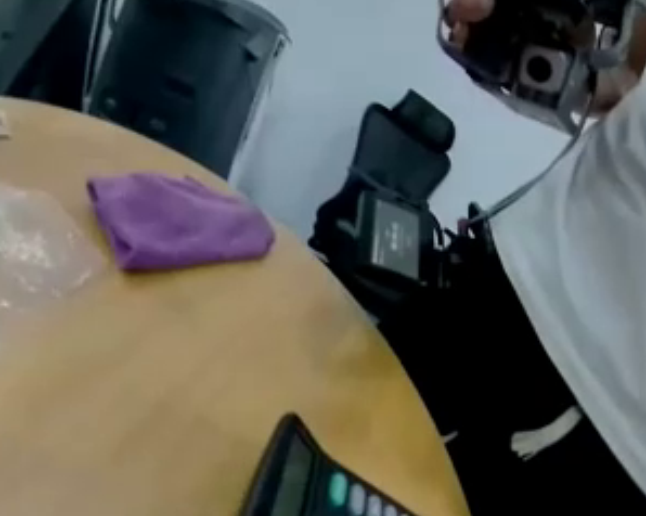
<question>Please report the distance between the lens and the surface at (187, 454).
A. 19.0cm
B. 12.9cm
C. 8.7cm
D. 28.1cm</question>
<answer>B</answer>
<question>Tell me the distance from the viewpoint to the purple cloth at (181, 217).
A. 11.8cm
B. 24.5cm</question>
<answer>B</answer>
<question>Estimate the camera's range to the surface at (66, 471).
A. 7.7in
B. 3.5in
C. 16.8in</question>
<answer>B</answer>
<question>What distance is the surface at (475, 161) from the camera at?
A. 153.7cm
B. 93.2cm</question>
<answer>A</answer>
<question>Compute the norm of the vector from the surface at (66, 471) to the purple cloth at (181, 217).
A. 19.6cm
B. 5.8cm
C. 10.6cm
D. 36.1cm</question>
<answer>A</answer>
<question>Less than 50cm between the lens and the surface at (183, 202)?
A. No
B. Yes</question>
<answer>B</answer>
